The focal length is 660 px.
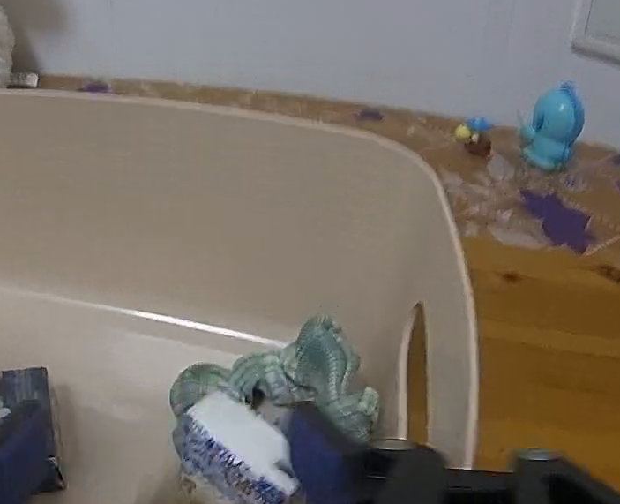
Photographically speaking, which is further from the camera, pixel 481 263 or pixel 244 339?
pixel 481 263

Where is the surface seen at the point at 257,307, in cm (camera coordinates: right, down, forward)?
(-2.6, 2.7, 32.4)

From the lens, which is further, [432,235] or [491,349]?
[491,349]

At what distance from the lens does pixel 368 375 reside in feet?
0.914

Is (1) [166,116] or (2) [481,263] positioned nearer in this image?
(1) [166,116]

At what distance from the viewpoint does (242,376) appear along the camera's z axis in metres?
0.280

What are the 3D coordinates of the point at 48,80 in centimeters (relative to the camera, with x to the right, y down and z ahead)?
(-24.9, -16.9, 58.8)

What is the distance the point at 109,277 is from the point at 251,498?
16.6 centimetres

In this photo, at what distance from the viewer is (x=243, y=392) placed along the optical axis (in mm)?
275

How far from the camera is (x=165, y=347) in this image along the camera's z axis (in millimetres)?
319

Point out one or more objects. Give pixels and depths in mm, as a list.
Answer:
- green scrunchie [296,363]: 273 mm
- blue-and-white tissue pack [235,491]: 205 mm
- beige plastic basin [93,101]: 278 mm

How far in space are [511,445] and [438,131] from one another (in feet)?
1.107

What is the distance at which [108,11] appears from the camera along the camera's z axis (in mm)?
561

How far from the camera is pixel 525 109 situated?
59.9 cm

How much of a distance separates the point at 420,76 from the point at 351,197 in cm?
34.5

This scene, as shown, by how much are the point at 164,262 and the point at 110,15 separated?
0.352 metres

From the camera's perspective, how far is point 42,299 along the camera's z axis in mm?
332

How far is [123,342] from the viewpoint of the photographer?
0.317 meters
